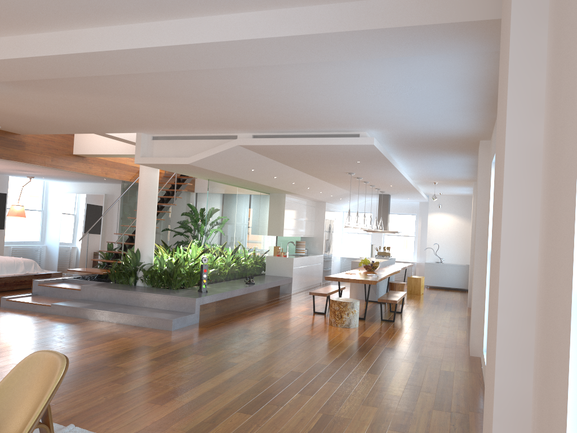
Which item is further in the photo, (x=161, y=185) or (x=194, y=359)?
(x=161, y=185)

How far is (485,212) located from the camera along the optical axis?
20.5ft

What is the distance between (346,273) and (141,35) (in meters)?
6.51

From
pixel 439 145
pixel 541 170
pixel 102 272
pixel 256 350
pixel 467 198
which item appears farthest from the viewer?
pixel 467 198

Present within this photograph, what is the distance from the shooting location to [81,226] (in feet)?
41.6

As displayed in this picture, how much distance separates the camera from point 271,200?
458 inches

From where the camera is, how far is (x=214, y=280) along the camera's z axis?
30.4 ft

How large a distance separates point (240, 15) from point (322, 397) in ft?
10.4

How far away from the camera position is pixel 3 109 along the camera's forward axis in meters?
6.04

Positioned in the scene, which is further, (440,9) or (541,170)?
(440,9)

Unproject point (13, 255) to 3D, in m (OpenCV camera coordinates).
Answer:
(-6.73, 0.95, 12.24)

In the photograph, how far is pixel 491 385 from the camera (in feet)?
6.47

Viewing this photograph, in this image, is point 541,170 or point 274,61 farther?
point 274,61

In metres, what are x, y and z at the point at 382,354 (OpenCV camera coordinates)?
(1.13, 1.67, 6.04)

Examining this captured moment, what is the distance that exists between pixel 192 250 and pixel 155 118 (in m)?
3.63

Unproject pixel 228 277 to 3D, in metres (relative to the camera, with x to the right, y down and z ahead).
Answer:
(-1.18, 1.20, 9.81)

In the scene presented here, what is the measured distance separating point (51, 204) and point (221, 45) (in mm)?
11501

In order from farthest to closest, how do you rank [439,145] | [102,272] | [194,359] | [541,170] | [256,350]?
[102,272] → [439,145] → [256,350] → [194,359] → [541,170]

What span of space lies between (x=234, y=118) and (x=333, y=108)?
1.31 m

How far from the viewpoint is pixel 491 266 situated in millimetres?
2363

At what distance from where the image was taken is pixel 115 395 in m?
4.13

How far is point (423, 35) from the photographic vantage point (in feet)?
9.59

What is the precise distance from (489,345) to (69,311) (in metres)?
6.55
